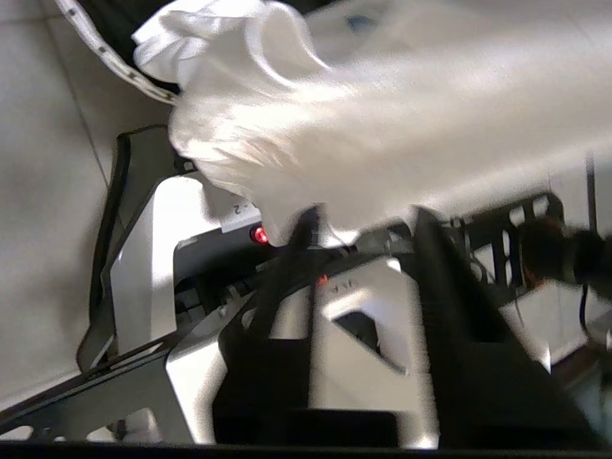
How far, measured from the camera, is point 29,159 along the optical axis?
2.451ft

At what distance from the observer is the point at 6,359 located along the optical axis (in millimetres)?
772

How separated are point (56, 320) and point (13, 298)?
80mm

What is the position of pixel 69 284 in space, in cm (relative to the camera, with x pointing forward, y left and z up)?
(79.9, 44.2, -10.3)

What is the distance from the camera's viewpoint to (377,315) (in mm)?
440

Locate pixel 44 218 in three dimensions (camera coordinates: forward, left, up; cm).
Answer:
(76.8, 46.9, 1.9)

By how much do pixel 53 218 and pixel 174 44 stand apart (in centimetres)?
49.2

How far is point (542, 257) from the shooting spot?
547mm

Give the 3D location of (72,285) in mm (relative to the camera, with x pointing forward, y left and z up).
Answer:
(800, 438, -106)

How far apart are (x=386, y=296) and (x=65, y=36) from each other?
717 millimetres

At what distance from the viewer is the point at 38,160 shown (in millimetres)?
752

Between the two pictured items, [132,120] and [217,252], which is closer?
[217,252]

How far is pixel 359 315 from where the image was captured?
46.6cm

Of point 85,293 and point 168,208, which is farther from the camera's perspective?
point 85,293

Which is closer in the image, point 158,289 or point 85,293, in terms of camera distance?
point 158,289

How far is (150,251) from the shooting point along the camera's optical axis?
541 mm

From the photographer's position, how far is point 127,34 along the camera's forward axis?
19.43 inches

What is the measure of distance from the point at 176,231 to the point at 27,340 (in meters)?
0.456

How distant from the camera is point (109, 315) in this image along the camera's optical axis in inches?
21.60

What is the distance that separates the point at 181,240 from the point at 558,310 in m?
1.455

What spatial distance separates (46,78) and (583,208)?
1613 millimetres
